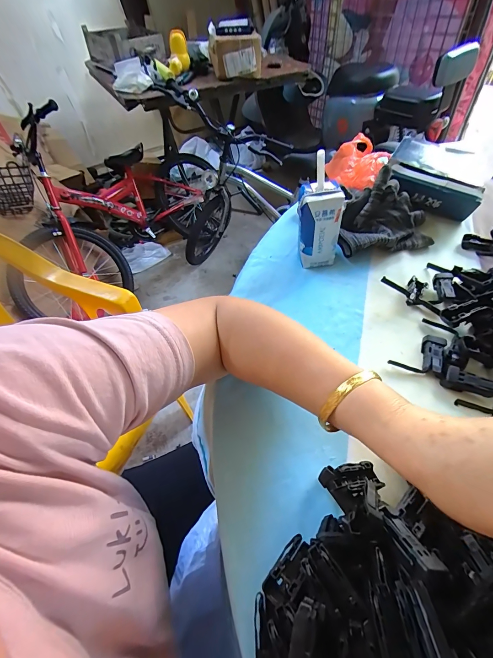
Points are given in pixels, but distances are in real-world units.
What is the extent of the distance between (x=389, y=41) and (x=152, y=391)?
288.5 centimetres

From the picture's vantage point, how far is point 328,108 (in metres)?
1.931

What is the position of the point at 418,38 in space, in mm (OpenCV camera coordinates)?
(1127, -1904, 1983)

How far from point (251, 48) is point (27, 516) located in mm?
1720

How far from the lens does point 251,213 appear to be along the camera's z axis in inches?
82.69

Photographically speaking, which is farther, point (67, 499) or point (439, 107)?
point (439, 107)

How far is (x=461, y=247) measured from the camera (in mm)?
441

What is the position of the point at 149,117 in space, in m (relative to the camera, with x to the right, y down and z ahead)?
(-0.630, -1.370, 1.959)

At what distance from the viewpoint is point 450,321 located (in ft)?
1.084

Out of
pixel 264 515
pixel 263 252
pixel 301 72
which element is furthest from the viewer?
pixel 301 72

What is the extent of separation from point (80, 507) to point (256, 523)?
0.135m

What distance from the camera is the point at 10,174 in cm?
121.2

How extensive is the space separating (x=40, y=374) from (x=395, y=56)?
2.900m

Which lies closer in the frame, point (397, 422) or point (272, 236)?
point (397, 422)

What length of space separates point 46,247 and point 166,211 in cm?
63.5

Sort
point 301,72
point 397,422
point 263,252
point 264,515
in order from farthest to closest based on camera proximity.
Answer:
point 301,72 → point 263,252 → point 264,515 → point 397,422

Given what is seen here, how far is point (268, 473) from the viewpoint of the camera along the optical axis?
27.1cm

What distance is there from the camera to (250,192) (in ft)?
5.040

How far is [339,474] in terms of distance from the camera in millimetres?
236

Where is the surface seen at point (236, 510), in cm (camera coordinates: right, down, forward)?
(-0.8, 15.4, 25.7)

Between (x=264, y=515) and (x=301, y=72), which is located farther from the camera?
(x=301, y=72)

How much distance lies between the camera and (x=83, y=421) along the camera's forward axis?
186 millimetres

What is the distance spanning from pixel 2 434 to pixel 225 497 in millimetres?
181
